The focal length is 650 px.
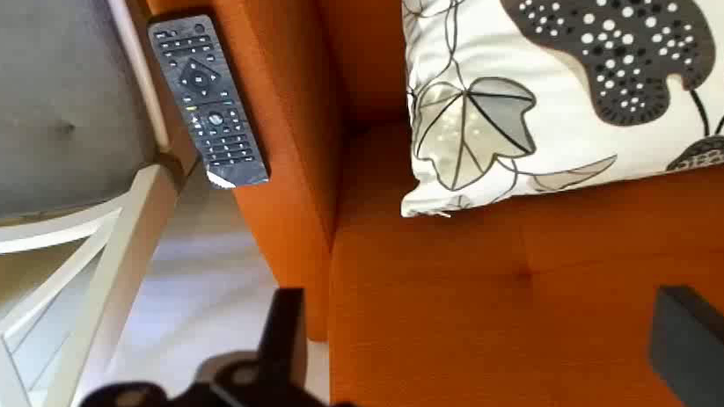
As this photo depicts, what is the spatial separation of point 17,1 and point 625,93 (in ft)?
2.09

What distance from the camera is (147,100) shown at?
2.634 ft

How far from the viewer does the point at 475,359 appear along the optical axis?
0.54 m

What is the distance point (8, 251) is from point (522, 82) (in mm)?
692

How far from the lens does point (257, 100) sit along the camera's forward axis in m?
0.56

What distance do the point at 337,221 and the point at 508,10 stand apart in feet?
0.92

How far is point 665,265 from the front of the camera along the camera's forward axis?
54.4 cm

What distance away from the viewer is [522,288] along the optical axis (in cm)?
56.8

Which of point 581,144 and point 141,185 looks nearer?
point 581,144

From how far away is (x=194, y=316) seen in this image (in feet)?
2.82

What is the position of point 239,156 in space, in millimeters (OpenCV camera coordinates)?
(-106, -40, 563)

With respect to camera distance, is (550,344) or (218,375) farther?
(550,344)

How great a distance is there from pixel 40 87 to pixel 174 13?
0.38 metres

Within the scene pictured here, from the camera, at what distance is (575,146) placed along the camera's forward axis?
1.711ft

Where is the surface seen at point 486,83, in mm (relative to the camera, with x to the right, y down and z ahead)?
(99, -96, 522)

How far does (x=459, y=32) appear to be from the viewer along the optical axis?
0.53 metres

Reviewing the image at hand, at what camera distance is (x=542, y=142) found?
0.53 metres

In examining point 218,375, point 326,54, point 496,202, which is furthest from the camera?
point 326,54

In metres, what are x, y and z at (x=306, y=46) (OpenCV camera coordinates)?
(-0.056, -0.157, 0.652)

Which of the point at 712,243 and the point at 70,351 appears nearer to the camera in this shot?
the point at 712,243

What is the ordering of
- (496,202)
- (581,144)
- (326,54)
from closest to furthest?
1. (581,144)
2. (496,202)
3. (326,54)

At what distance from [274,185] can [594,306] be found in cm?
30.9
